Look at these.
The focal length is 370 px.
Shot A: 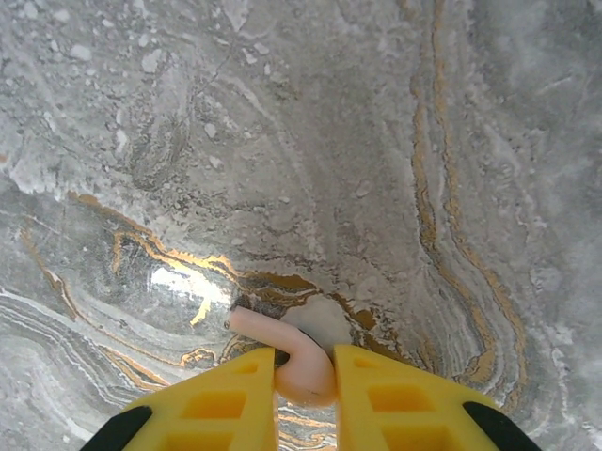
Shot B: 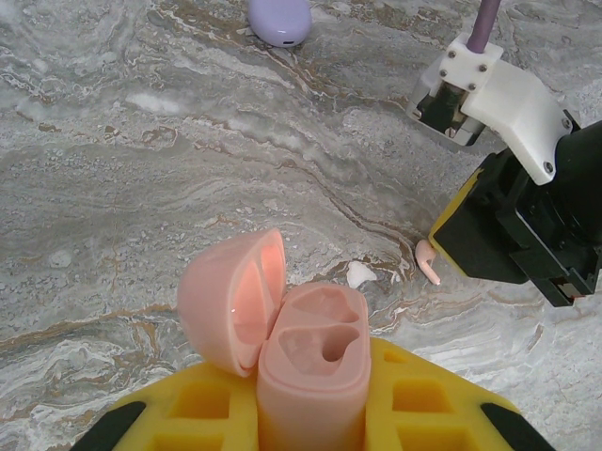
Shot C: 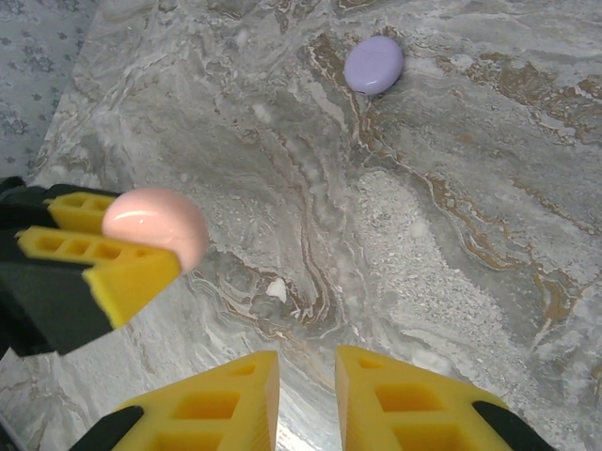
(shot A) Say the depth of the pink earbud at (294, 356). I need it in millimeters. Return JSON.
{"answer_mm": 90}
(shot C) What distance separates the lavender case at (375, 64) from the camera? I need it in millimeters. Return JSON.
{"answer_mm": 298}
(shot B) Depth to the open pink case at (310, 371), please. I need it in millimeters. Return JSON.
{"answer_mm": 65}
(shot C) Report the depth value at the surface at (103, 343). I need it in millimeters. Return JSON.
{"answer_mm": 410}
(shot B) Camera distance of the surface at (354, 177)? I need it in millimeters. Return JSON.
{"answer_mm": 273}
